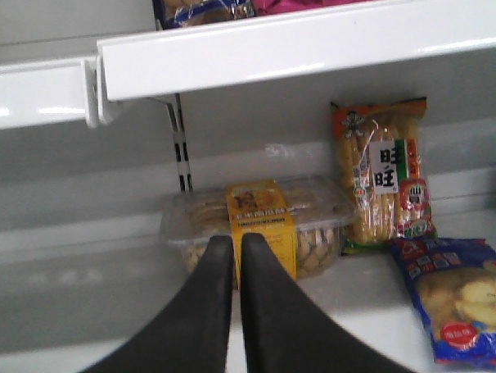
Question: How far must I translate sideways so my jaws align with the blue snack bag at (x=455, y=294)?
Answer: Should be 22.3 centimeters to the right.

Question: How far must I translate sideways so my jaws align with the yellow label at (x=259, y=217)?
Answer: Should be 3.3 centimeters to the right.

Question: In the eye-in-hand camera, how far vertically is the blue snack bag at (x=455, y=294) from the gripper's approach line?
Answer: Move 19.6 centimeters down.

Question: The blue snack bag at (x=455, y=294): how far in front of the fingers, along the direction the hand points?
Answer: That'd be 22.8 centimeters.

Question: Need depth of the yellow label at (x=259, y=217) from the camera.
Answer: 48.4 centimeters, roughly.

